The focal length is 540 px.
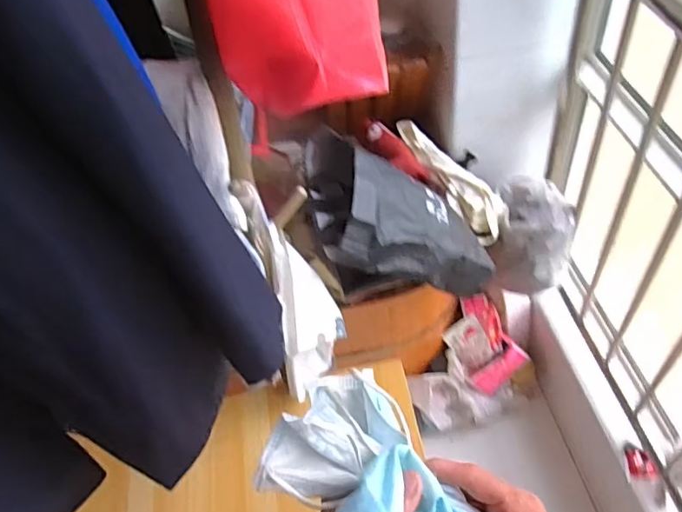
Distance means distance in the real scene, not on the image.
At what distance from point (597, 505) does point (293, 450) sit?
1.243 metres

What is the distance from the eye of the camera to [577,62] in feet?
3.578

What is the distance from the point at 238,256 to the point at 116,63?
24.3 cm

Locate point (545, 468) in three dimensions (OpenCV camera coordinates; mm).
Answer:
(558, 577, 1379)

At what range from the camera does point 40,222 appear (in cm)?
46.0

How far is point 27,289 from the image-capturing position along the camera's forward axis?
479 mm

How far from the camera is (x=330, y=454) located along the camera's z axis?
1.105ft

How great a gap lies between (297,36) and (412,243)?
458 millimetres

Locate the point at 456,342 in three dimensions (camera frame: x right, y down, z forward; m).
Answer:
(0.313, 0.231, 1.399)

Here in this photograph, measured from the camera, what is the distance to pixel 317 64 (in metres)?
0.576

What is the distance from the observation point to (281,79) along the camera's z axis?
0.614 metres

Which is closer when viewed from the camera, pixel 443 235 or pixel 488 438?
pixel 443 235

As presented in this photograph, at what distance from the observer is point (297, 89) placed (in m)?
0.612

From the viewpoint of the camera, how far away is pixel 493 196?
1.146 meters

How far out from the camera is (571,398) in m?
1.319

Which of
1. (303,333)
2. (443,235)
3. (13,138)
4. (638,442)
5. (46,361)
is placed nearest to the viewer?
(13,138)

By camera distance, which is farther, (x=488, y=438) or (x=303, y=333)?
(x=488, y=438)

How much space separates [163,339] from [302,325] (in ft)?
1.026

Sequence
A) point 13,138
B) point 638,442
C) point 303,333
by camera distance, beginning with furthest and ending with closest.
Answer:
point 638,442, point 303,333, point 13,138

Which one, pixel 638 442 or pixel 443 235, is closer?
pixel 443 235

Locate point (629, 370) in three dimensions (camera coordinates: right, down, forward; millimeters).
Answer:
(656, 261, 1143)

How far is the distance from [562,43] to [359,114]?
472mm

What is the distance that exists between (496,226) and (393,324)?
0.307 m
